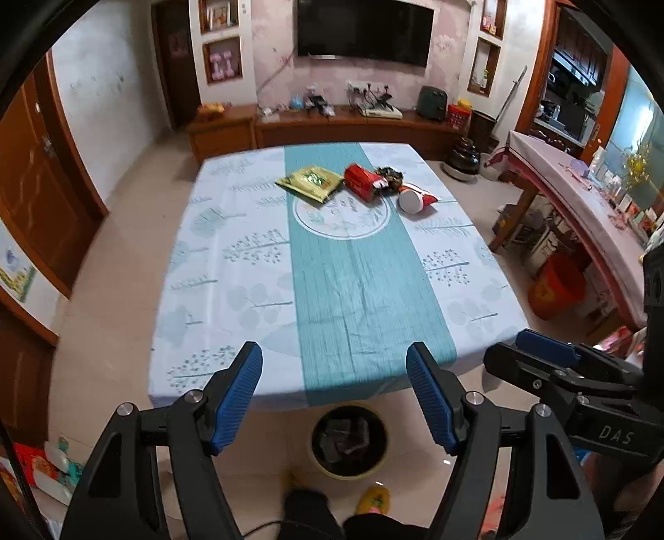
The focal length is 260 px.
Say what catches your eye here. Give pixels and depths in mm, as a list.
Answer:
- table (215, 290): 395 mm
- dark crumpled scrap (390, 174): 524 mm
- round bin (349, 440): 740 mm
- yellow-green flat packet (310, 183): 542 mm
- red wrapper (364, 180): 512 mm

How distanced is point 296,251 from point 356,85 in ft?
6.699

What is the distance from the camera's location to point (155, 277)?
120.1 cm

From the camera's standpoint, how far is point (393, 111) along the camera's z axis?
169.0cm

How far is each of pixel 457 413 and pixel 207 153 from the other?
1.975 meters

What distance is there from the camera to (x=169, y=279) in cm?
40.4

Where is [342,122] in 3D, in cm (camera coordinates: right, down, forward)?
(8.6, -117.5, 163.0)

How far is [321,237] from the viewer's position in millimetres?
470

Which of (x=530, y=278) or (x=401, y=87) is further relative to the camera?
(x=401, y=87)

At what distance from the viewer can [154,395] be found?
0.943 feet

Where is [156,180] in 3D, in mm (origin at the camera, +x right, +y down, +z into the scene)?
(-1608, -932, 1818)

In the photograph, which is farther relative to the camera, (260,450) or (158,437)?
(260,450)

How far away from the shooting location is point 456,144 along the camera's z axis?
5.702 ft

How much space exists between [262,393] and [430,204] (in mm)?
517

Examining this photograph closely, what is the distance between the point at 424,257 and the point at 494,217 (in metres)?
1.628

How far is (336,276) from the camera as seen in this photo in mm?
419

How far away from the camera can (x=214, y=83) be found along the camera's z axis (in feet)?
4.515

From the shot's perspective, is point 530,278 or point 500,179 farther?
point 500,179
